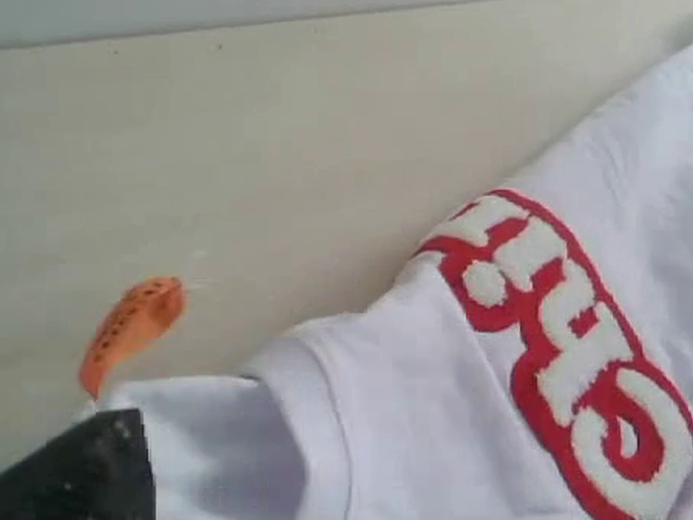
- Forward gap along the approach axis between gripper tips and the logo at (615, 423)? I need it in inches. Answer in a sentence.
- For the fingertips to be even with the logo at (615, 423), the arm must advance 6.5in.
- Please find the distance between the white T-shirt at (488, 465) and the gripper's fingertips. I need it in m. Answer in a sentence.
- Measured from the fingertips, the white T-shirt at (488, 465) is 0.159m away.
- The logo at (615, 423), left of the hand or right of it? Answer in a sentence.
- The side of the gripper that the logo at (615, 423) is on is the right.
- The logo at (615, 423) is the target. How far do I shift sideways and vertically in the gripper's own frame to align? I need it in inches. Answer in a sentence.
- In the gripper's own frame, pointing the fingers straight at the logo at (615, 423) calls for a shift of 2.8in to the right and 4.0in down.
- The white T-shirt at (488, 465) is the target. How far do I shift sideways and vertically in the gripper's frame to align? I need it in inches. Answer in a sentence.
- In the gripper's own frame, pointing the fingers straight at the white T-shirt at (488, 465) calls for a shift of 0.6in to the right and 3.7in down.
